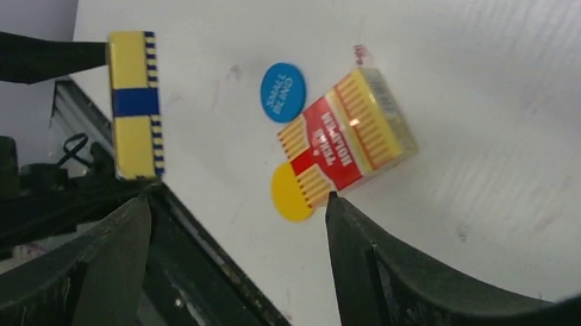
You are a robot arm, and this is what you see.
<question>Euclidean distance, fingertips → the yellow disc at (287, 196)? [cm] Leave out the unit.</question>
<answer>24.7</answer>
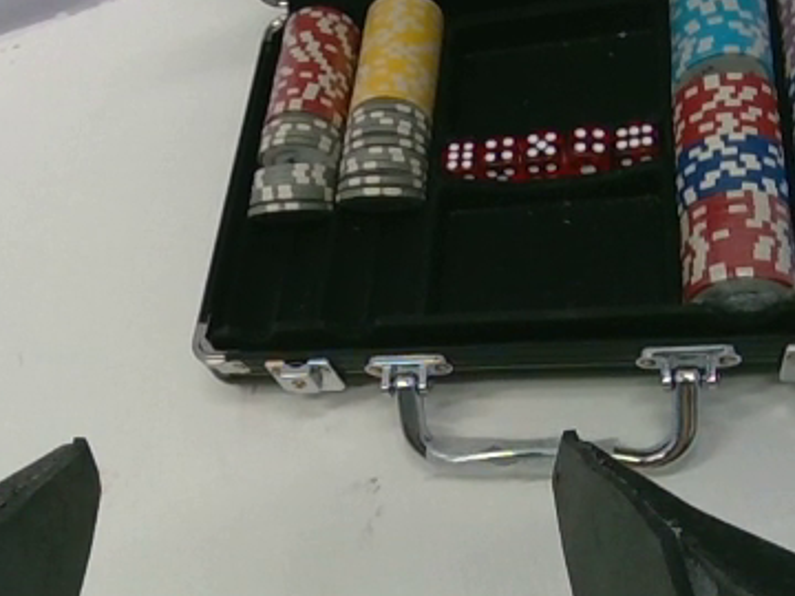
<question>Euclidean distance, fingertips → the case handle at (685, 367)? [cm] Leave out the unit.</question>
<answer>20.0</answer>
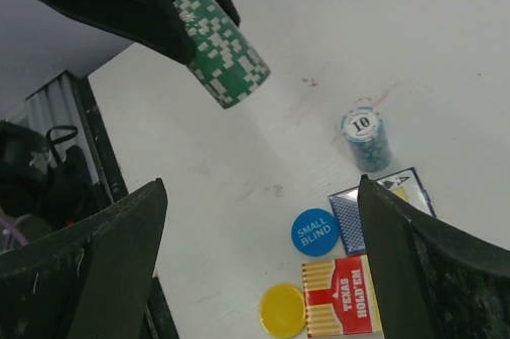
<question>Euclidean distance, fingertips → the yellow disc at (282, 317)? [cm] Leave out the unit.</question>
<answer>27.6</answer>
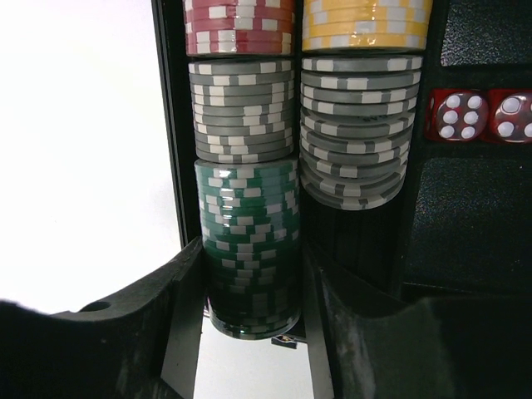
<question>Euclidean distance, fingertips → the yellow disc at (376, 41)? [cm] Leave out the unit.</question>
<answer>9.4</answer>
